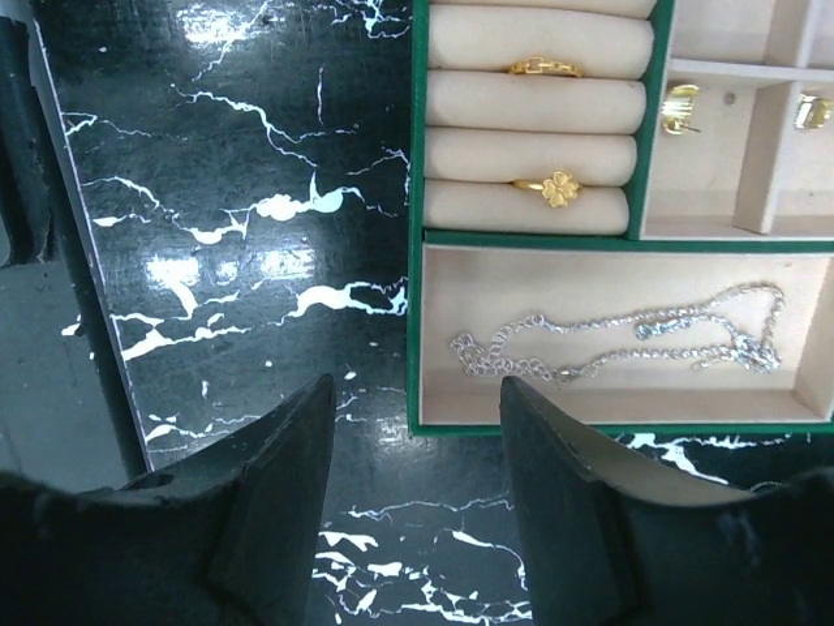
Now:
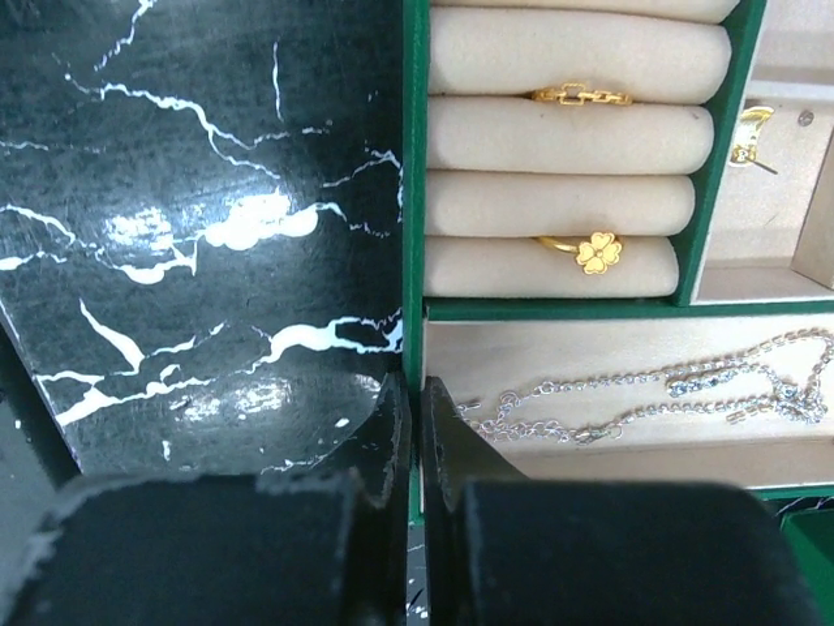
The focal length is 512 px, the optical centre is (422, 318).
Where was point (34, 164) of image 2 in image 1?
[139, 147]
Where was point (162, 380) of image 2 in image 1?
[208, 326]
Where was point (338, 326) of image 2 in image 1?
[352, 289]
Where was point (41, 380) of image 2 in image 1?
[115, 319]
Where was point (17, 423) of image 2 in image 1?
[91, 354]
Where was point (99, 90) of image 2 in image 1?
[193, 95]
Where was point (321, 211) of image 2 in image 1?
[345, 194]
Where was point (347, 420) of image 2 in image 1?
[354, 374]
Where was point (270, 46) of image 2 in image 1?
[317, 69]
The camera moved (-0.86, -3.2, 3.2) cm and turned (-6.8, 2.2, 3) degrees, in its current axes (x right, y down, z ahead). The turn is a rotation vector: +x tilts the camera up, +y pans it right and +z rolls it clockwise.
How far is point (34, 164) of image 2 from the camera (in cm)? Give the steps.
Match in image 1: (139, 147)
Lens distortion: small
Without the rotation = (139, 147) rotated by (6.8, -2.2, -3) degrees = (87, 88)
Parallax in y = 88 - 164 = -76 px
Pixels from centre = 88 - 318 = -230 px
Depth = (focal length * move down - pixels from centre * move ahead) / parallax = (512 * (-3.2) - (-230) * 3.2) / (-76) = (-1638.4 - (-736)) / (-76) = -902.4 / (-76) = 11.9 cm
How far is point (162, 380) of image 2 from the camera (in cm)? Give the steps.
Match in image 1: (208, 326)
Lens distortion: small
Without the rotation = (208, 326) rotated by (6.8, -2.2, -3) degrees = (183, 277)
Parallax in y = 277 - 380 = -103 px
Pixels from centre = 277 - 318 = -41 px
Depth = (focal length * move down - pixels from centre * move ahead) / parallax = (512 * (-3.2) - (-41) * 3.2) / (-103) = (-1638.4 - (-131.2)) / (-103) = -1507.2 / (-103) = 14.6 cm
